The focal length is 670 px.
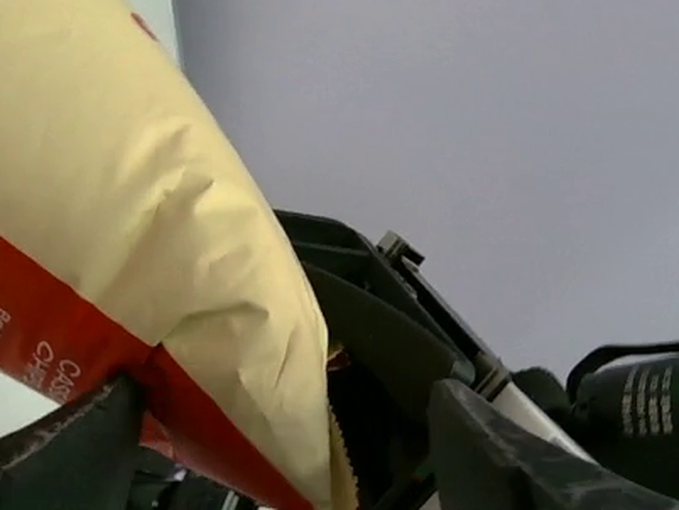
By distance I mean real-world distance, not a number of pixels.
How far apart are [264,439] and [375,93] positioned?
544 millimetres

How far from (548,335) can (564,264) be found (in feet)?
0.259

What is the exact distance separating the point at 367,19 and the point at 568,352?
377 millimetres

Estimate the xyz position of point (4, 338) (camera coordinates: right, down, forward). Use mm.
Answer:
(-71, 17, 135)

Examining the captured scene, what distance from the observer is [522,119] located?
24.11 inches

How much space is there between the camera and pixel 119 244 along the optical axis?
0.129m

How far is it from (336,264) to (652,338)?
1.686 feet

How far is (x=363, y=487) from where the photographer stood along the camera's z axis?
0.649 ft

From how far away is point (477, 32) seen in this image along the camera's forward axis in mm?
598

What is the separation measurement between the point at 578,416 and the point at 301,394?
0.460 feet

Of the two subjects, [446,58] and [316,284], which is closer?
[316,284]

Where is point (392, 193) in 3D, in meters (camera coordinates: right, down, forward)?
(0.052, -0.060, 0.674)

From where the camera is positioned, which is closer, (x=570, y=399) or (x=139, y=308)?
(x=139, y=308)

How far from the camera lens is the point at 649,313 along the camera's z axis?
63.5 cm

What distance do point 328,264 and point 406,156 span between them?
0.437 metres

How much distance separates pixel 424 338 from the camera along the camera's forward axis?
19.2cm

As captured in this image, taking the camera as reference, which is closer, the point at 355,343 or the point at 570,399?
the point at 355,343

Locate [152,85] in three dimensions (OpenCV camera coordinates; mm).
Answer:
(-38, -35, 138)

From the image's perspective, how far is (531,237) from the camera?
64.6 cm

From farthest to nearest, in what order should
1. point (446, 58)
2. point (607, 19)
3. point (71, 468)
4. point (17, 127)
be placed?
point (446, 58)
point (607, 19)
point (17, 127)
point (71, 468)

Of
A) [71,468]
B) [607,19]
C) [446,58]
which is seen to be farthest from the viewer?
[446,58]

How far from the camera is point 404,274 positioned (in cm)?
25.4

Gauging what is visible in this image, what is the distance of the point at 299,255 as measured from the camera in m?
0.233
